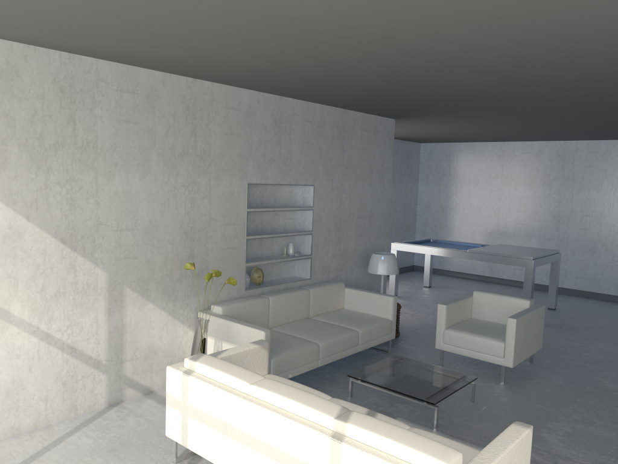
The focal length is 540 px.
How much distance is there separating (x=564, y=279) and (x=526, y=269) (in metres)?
2.44

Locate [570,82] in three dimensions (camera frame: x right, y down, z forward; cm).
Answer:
(189, -108, 388)

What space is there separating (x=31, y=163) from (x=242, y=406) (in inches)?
81.1

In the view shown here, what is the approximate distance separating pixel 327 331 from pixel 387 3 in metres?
3.12

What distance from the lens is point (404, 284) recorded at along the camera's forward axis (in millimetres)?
9171

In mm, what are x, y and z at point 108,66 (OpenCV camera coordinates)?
(-1398, -1153, 3740)

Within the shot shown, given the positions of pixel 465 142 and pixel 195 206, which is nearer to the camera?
pixel 195 206

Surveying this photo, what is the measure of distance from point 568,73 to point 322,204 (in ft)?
8.98

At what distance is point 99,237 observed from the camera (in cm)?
380

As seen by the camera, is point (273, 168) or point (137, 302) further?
point (273, 168)

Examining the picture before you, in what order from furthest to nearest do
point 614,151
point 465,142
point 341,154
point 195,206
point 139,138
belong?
point 465,142 → point 614,151 → point 341,154 → point 195,206 → point 139,138

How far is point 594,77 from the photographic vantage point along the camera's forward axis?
3.68 meters

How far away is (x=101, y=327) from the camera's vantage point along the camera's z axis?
12.7 feet

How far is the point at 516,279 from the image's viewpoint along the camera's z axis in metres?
9.28

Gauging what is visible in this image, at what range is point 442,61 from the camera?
338 cm

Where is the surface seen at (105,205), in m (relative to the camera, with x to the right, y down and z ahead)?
(-1.45, -0.19, 3.82)

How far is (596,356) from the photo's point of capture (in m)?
5.59

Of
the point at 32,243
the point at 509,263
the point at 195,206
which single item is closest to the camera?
the point at 32,243

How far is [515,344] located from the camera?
4.67 metres

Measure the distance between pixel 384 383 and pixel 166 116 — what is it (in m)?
2.66

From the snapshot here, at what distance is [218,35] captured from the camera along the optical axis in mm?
2955

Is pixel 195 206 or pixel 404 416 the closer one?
pixel 404 416

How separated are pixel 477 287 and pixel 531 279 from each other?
240 cm
